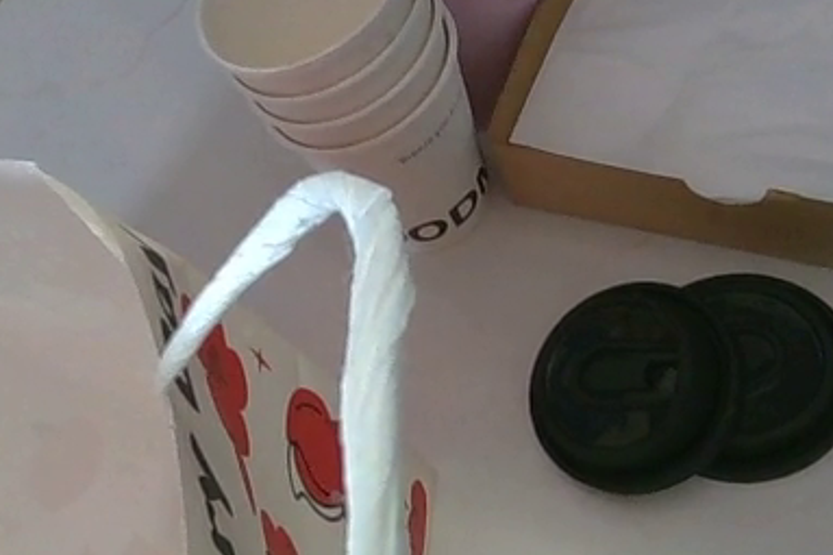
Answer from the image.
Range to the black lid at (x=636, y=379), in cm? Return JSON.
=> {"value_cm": 33.5}
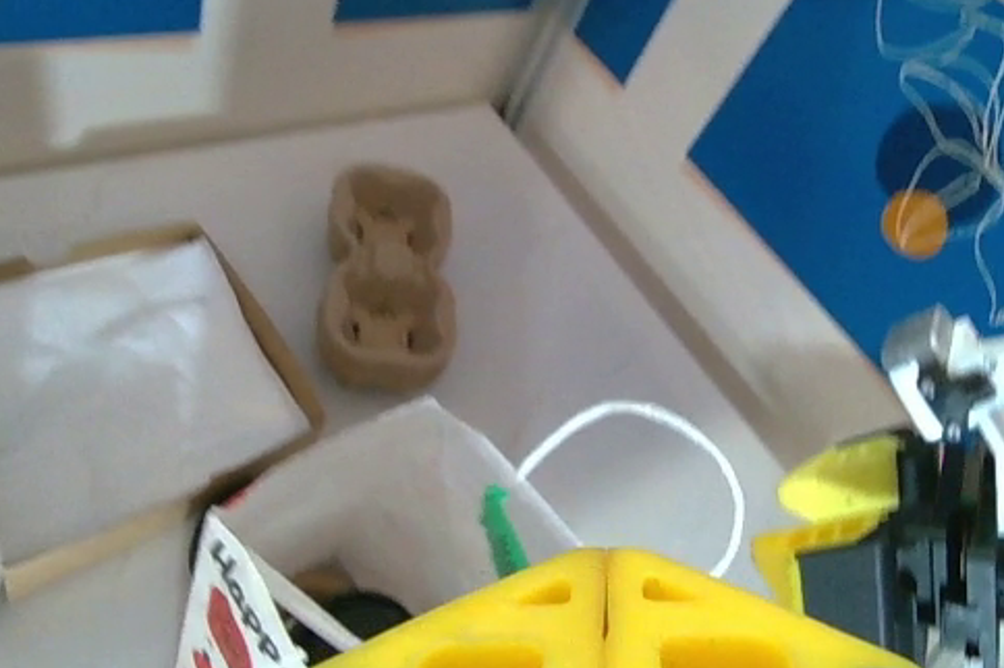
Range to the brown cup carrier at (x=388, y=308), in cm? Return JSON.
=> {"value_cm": 70.1}
